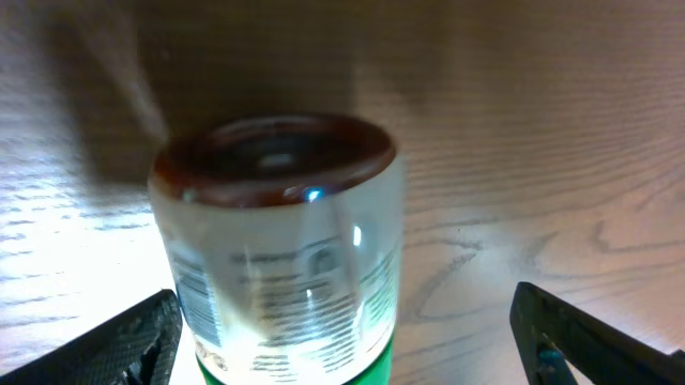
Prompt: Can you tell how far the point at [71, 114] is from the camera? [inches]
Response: Its depth is about 3.9 inches.

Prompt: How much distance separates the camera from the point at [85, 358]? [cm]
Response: The depth is 6.2 centimeters.

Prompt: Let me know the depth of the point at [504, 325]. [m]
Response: I'd estimate 0.256 meters.

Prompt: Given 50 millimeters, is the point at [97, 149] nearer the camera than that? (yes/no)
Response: No

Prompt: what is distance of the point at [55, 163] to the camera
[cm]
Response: It's about 10.3 centimeters away.

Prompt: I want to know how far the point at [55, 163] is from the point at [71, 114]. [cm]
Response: About 1.6 centimeters, straight-line.

